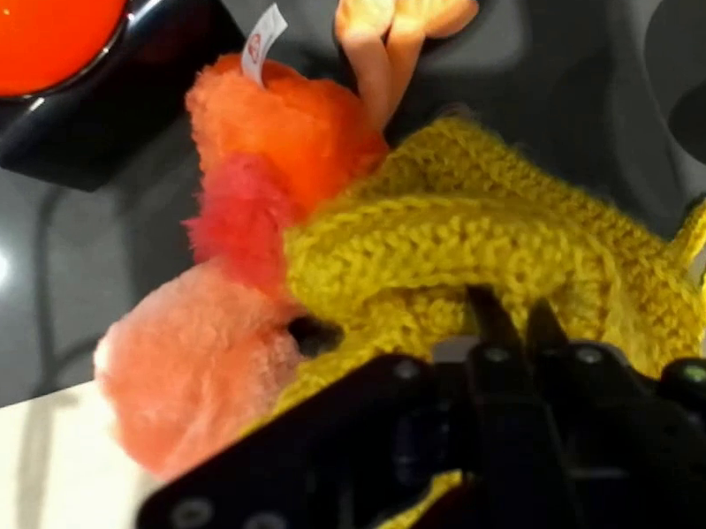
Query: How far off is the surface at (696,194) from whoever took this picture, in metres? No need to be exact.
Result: 0.30 m, roughly.
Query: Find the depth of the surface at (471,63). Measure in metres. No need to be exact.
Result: About 0.31 m from the camera.
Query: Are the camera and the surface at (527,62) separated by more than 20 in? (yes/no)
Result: No.
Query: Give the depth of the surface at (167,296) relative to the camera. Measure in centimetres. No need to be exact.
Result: I'd say 26 cm.
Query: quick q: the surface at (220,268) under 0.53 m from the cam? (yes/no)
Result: Yes.
